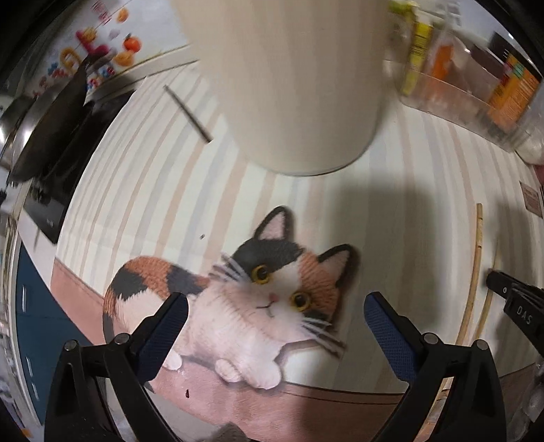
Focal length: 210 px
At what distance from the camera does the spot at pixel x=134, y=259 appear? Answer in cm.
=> 20.1 centimeters
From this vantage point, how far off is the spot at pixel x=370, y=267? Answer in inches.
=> 6.3 inches
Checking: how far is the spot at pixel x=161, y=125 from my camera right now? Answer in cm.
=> 27.3 centimeters
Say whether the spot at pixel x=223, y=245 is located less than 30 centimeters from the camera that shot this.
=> yes
